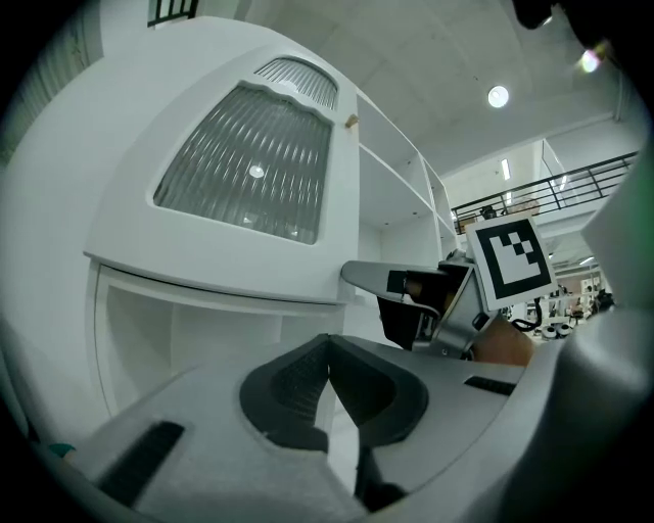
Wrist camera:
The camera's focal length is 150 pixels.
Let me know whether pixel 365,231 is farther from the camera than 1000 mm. No.
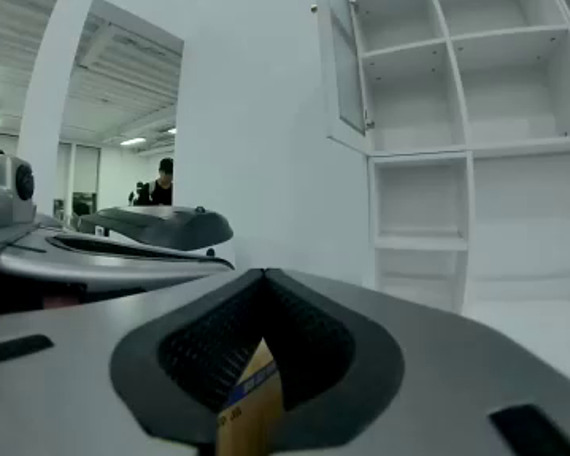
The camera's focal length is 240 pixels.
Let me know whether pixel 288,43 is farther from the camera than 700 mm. Yes.
